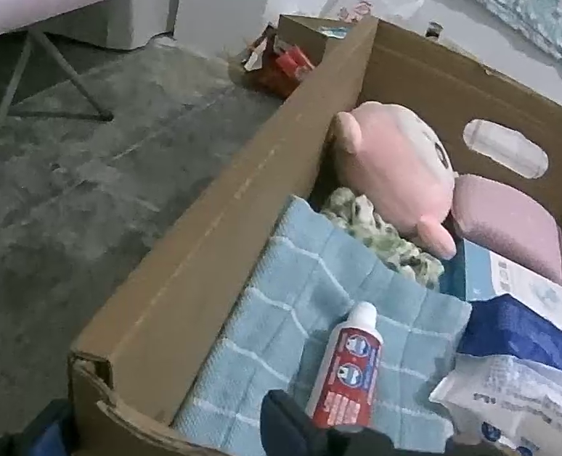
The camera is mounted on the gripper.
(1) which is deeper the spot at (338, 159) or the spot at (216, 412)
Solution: The spot at (338, 159)
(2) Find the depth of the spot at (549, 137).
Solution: About 39.6 cm
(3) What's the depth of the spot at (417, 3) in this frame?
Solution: About 167.5 cm
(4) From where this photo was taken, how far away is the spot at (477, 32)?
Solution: About 164.3 cm
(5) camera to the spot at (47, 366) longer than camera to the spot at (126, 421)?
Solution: Yes
